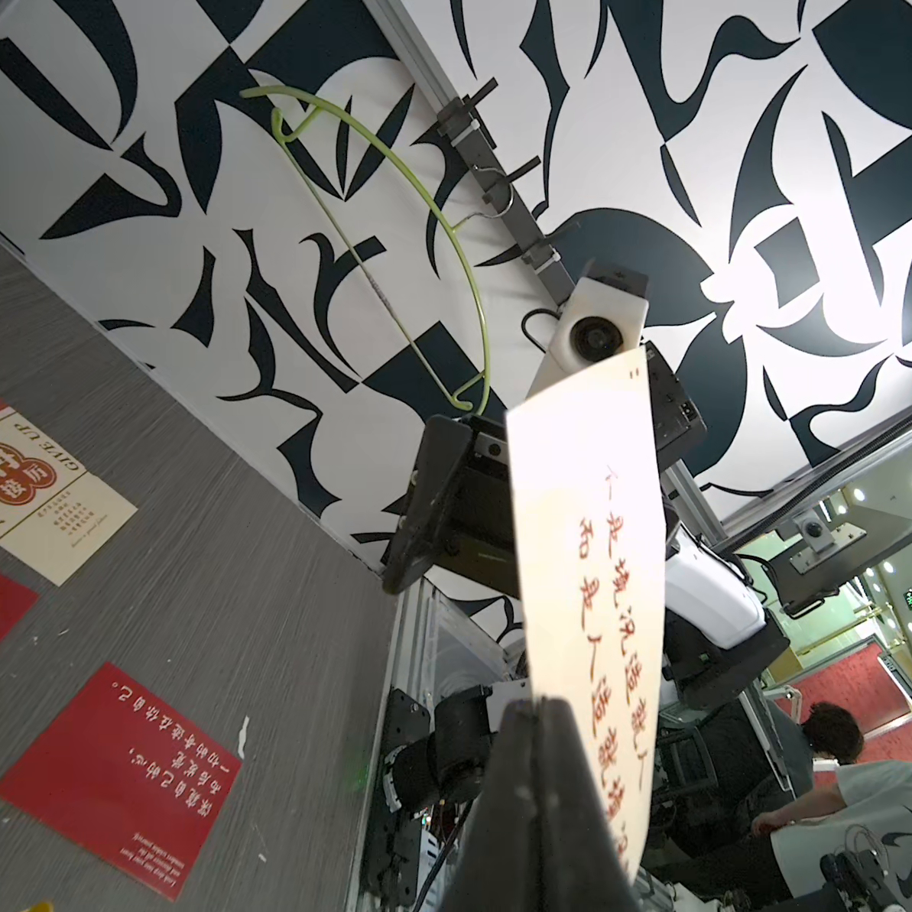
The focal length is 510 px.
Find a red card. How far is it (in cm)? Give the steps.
Position in the image: (124, 778)
Edge pixels: (48, 726), (212, 825)
Size in the image = √((212 − 48)² + (825 − 726)²) = 192 px
Actual size ≈ 14.0 cm
Distance = focal length × actual size / size in the image = 510 × 14.0 / 192 = 37.2 cm
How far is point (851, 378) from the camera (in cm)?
76.2
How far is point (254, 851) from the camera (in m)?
0.431
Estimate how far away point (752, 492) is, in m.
0.851
